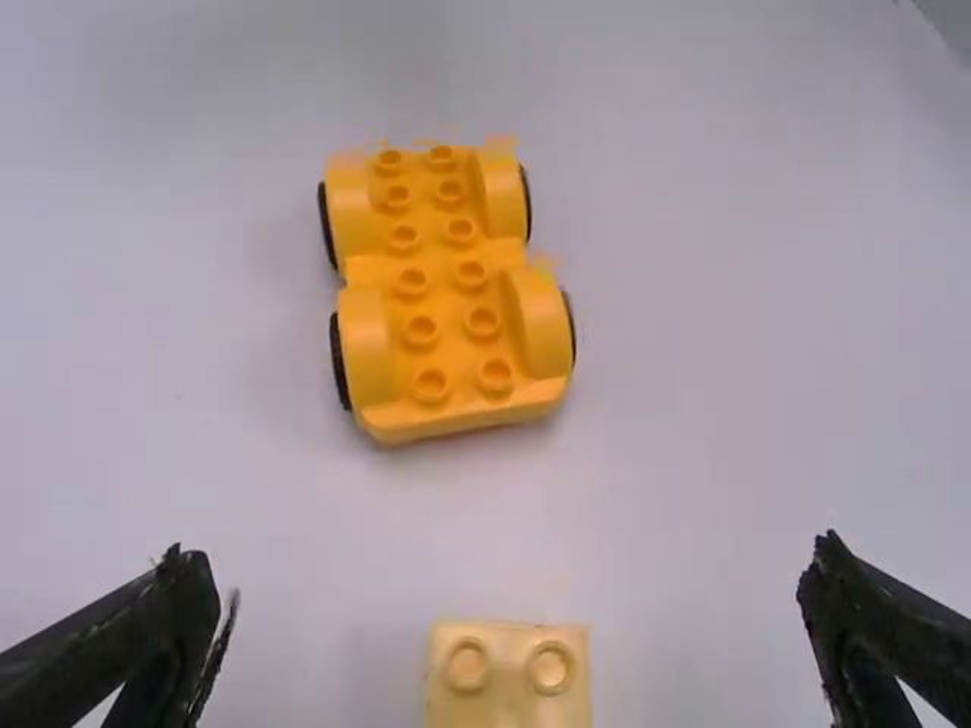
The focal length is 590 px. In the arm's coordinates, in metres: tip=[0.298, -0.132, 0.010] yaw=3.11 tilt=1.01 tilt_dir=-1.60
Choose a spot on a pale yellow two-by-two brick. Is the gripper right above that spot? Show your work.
Pale yellow two-by-two brick: pixel (507, 678)
Where the gripper would land: (502, 615)
Error right in the picture ≈ 0.000 m
Error up in the picture ≈ -0.012 m
Picture right, in the arm's axes = (cos(yaw), sin(yaw)) = (cos(3.11), sin(3.11)) = (-1.000, 0.032)
Picture up, in the arm's axes = (-sin(yaw), cos(yaw)) = (-0.032, -1.000)
Move = error right * picture right + error up * picture up = 0.000 * (-1.000, 0.032) + (-0.012) * (-0.032, -1.000) = (0.000, 0.012) m
New position = tip + move = (0.298, -0.132) + (0.000, 0.012) = (0.298, -0.120) m
Length of the move = sqrt(0.000^2 + 0.012^2) = 0.012 m
Lined up (within 0.02 m)? 0.012 < 0.02, so yes
